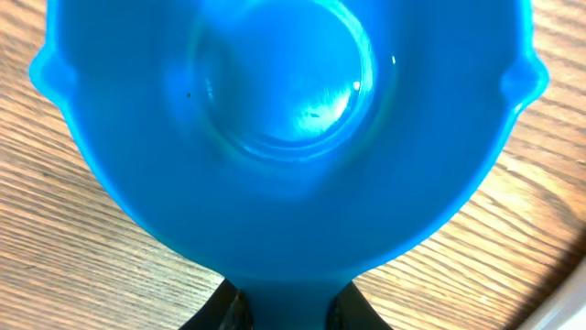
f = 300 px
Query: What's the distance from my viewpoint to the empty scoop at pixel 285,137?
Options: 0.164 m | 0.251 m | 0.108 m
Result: 0.108 m
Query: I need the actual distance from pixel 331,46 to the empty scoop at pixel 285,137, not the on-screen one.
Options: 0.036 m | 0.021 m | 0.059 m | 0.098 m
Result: 0.036 m
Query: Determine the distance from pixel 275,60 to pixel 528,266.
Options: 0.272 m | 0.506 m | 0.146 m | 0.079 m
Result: 0.146 m
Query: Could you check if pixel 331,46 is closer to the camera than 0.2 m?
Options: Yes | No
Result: Yes
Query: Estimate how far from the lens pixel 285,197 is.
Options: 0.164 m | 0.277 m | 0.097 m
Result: 0.097 m
